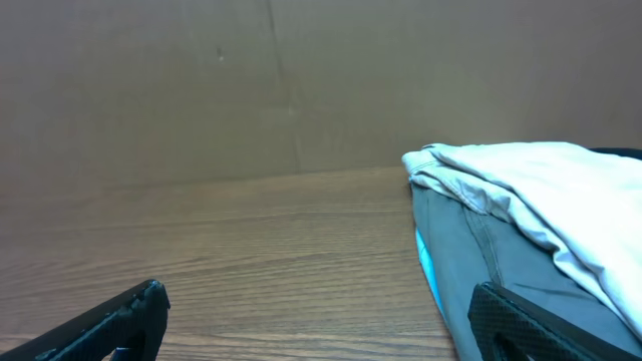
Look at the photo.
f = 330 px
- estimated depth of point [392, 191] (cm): 53.5
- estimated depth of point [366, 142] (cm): 61.0
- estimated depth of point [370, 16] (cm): 50.9
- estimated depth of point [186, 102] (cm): 60.0
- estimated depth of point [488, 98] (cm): 55.5
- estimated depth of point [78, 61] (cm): 57.7
